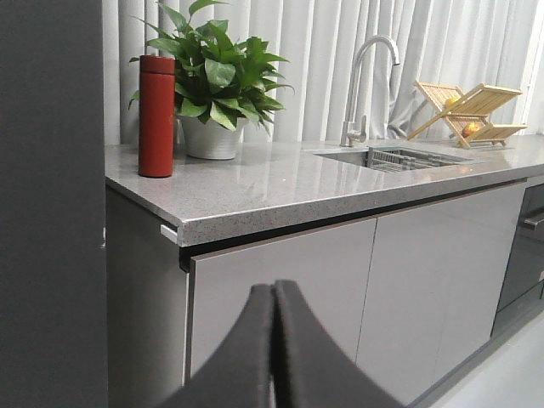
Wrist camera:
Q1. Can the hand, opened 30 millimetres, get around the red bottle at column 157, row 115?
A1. no

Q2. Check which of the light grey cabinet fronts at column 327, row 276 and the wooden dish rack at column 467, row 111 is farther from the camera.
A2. the wooden dish rack

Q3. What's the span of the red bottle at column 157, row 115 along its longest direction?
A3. about 229 millimetres

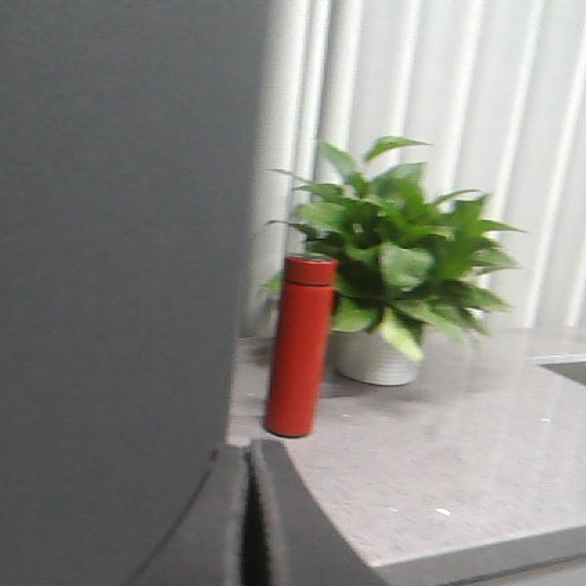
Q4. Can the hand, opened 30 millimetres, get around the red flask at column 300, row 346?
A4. no

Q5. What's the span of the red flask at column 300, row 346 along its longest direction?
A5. about 227 millimetres

